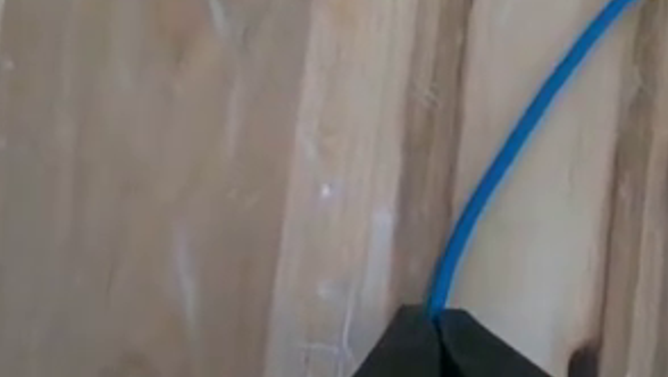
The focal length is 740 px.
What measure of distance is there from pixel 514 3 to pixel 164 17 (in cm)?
5.4

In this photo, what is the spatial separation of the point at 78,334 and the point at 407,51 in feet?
0.208

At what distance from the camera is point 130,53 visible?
0.352 ft

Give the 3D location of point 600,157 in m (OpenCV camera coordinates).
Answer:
(0.042, -0.005, 0.113)

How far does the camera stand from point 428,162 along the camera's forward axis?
0.110 meters

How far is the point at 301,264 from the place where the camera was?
0.106 metres

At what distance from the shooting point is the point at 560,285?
0.110 m

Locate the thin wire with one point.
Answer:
[441,294]

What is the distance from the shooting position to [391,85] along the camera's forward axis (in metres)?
0.111

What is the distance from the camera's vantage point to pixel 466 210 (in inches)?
4.32

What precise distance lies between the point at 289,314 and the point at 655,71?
0.230 feet

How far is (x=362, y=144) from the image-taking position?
0.359 ft

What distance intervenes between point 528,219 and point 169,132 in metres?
0.055

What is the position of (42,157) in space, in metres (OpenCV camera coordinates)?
(-0.041, -0.004, 0.104)

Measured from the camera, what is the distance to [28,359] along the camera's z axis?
10.1cm
